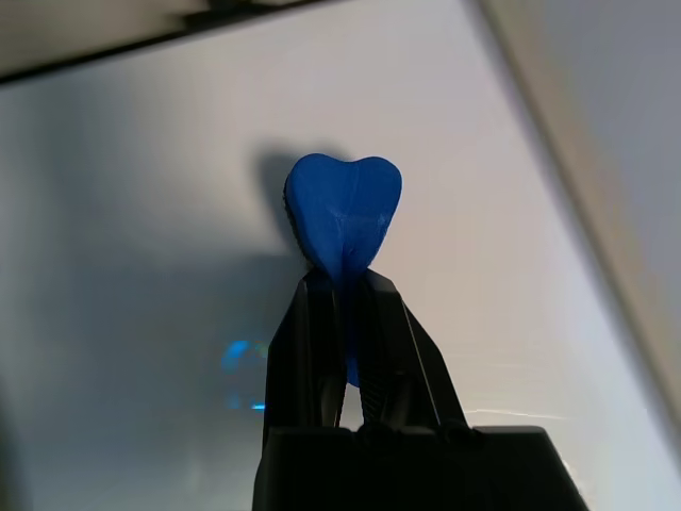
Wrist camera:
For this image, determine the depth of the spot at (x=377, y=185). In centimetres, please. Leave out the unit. 13.2
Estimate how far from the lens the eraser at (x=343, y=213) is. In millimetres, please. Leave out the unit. 129
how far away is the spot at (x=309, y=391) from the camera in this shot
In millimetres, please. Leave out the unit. 80
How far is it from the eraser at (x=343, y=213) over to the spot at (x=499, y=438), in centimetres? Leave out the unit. 7.8
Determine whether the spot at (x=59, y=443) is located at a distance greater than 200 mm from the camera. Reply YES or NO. NO
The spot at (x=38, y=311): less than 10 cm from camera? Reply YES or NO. NO
